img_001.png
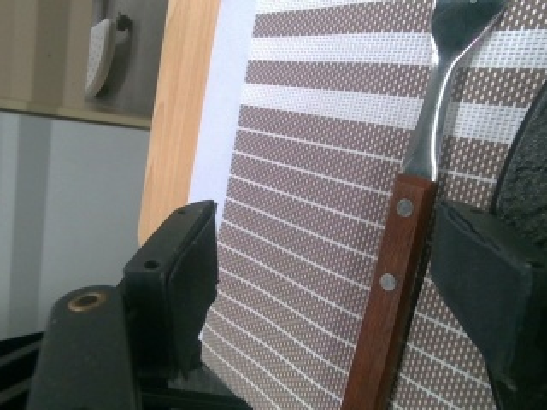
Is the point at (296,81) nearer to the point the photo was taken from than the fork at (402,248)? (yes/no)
No.
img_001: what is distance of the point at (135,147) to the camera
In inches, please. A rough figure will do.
The point at (135,147) sits 47 inches from the camera.
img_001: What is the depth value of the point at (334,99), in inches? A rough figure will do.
Measured from the camera, the point at (334,99) is 6 inches away.
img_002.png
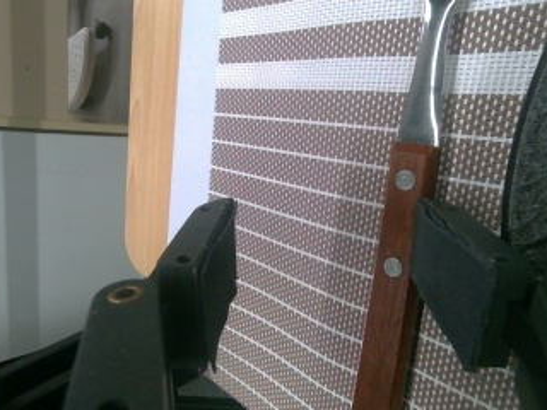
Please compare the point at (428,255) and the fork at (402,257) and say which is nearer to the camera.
Looking at the point at (428,255) and the fork at (402,257), the camera sits closer to the point at (428,255).
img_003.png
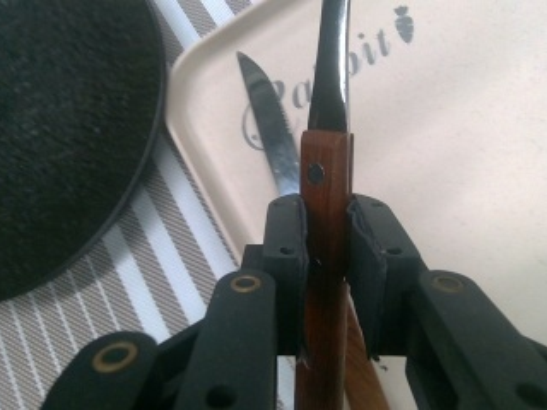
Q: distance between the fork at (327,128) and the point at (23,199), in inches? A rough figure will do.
The segment joining the fork at (327,128) and the point at (23,199) has a length of 7 inches.
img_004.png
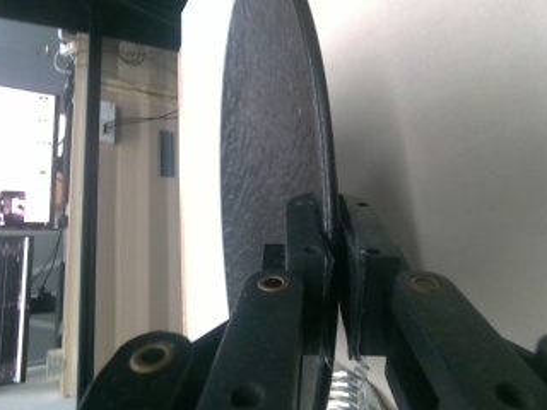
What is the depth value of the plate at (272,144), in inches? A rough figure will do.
By my estimate, the plate at (272,144) is 7 inches from the camera.
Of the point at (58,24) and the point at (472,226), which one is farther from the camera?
Between the point at (472,226) and the point at (58,24), the greater distance from the camera belongs to the point at (58,24).
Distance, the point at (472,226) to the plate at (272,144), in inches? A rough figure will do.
The point at (472,226) and the plate at (272,144) sit about 4 inches from each other.
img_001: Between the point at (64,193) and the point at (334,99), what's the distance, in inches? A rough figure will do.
distance from the point at (64,193) to the point at (334,99) is roughly 44 inches
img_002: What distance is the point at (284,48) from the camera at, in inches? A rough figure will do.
The z-distance from the camera to the point at (284,48) is 6 inches.
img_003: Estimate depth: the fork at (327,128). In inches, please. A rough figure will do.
From the lens, the fork at (327,128) is about 4 inches away.
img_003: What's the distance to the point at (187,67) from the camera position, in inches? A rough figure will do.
The point at (187,67) appears at a camera distance of 8 inches.
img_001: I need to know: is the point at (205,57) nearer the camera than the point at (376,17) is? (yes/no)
No.
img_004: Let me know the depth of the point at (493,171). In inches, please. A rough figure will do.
The estimated depth of the point at (493,171) from the camera is 6 inches.
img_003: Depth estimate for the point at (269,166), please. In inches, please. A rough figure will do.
The point at (269,166) sits 7 inches from the camera.
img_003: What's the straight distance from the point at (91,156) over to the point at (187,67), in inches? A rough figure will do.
A straight line from the point at (91,156) to the point at (187,67) would be 3 inches long.
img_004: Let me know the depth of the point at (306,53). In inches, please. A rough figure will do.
The point at (306,53) sits 4 inches from the camera.
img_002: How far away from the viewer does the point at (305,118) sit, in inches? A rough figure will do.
The camera is separated from the point at (305,118) by 6 inches.
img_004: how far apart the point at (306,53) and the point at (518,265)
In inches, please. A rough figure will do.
The estimated distance from the point at (518,265) to the point at (306,53) is 5 inches.
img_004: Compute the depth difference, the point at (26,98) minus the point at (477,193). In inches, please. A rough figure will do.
Measured from the camera, the point at (26,98) sits behind the point at (477,193) by 59 inches.
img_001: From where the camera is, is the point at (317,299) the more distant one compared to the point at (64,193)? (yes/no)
No.
